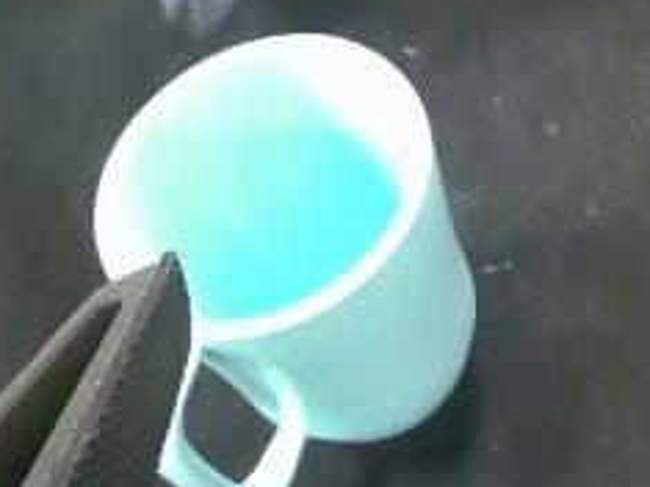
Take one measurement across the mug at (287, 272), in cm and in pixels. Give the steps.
Real size ≈ 10.3 cm
Endpoints: (226, 52), (333, 439)
Apparent size = √((333 − 226)² + (439 − 52)²) = 402 px
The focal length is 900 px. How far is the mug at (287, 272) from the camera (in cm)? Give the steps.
Distance = focal length × real size / apparent size = 900 × 10.3 / 402 = 23.1 cm
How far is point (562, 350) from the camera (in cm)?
27.1
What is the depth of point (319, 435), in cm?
25.4
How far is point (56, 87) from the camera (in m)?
0.36
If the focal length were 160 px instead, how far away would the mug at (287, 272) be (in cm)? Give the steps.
Distance = focal length × real size / apparent size = 160 × 10.3 / 402 = 4.1 cm
